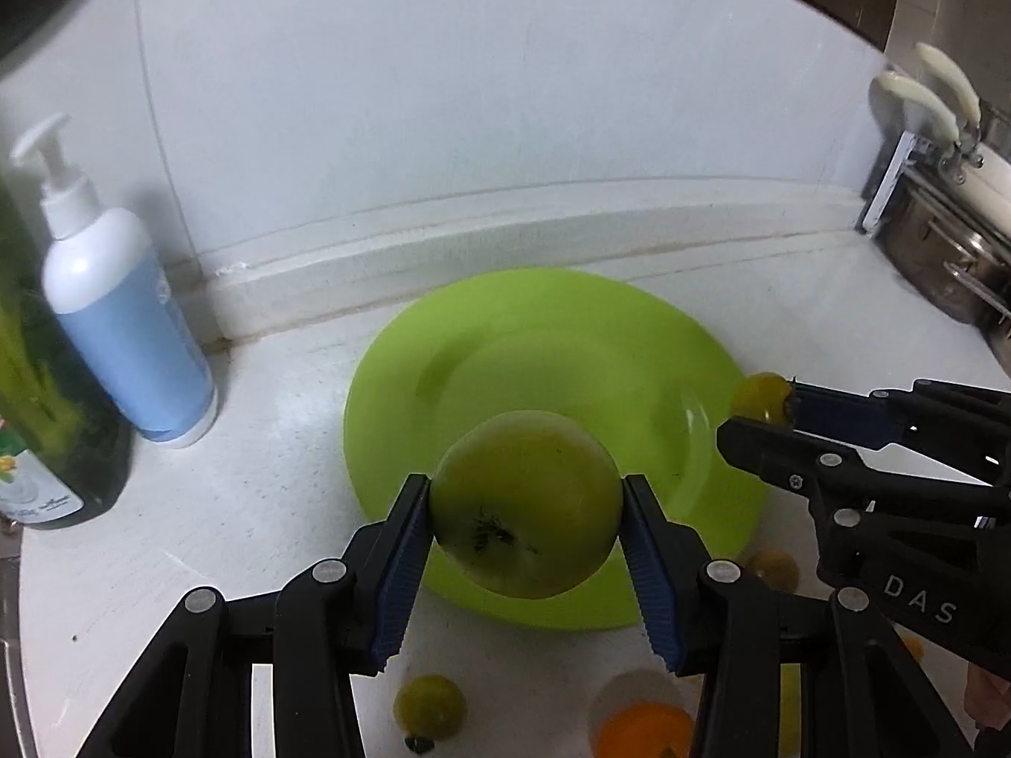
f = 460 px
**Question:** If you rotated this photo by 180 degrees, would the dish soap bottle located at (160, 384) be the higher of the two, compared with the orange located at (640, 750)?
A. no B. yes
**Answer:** A. no

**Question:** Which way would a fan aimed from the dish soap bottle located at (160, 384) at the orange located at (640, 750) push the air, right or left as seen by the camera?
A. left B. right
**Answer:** B. right

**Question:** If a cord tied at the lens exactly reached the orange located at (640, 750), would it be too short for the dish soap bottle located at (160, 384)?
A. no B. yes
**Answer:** B. yes

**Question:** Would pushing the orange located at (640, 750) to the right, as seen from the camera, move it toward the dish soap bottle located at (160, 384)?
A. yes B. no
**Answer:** B. no

